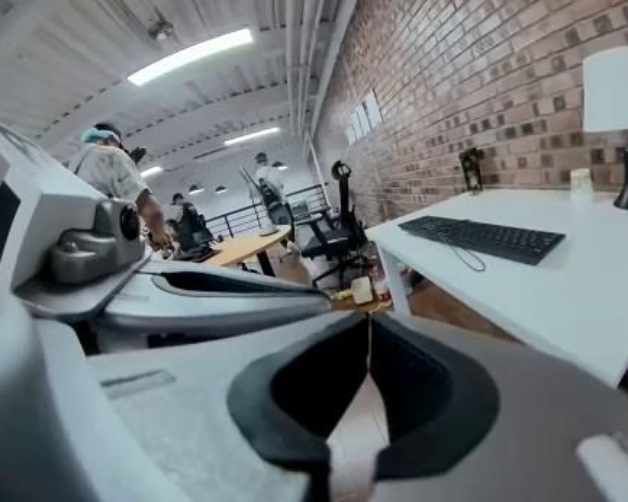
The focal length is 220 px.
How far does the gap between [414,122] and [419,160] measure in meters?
0.256

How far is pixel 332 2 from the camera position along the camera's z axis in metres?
1.424

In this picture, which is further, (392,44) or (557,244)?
(392,44)

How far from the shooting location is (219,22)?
62.13 inches

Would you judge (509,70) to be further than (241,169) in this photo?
No

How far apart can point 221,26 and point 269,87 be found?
72.85 inches

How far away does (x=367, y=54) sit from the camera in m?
1.272

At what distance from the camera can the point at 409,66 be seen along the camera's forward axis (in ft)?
2.925

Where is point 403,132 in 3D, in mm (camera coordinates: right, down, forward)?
(604, -815, 1275)

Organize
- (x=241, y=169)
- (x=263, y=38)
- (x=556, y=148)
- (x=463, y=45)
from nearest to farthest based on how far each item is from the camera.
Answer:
1. (x=556, y=148)
2. (x=463, y=45)
3. (x=241, y=169)
4. (x=263, y=38)

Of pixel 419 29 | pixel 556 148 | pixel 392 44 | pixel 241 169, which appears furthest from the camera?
pixel 241 169

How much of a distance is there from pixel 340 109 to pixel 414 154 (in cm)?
177.9

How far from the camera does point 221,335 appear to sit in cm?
8.7

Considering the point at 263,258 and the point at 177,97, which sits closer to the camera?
the point at 263,258

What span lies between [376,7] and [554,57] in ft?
4.383

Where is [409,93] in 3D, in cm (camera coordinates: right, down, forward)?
(55.3, -95.6, 101.9)

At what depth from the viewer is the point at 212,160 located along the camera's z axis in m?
4.685

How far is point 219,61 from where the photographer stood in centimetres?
198.1

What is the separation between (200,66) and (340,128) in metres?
2.011

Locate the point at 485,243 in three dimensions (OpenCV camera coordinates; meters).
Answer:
(0.346, -0.001, 0.364)

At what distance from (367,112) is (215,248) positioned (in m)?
1.730

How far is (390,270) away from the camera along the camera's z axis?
2.855 feet

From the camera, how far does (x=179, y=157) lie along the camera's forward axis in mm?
4633
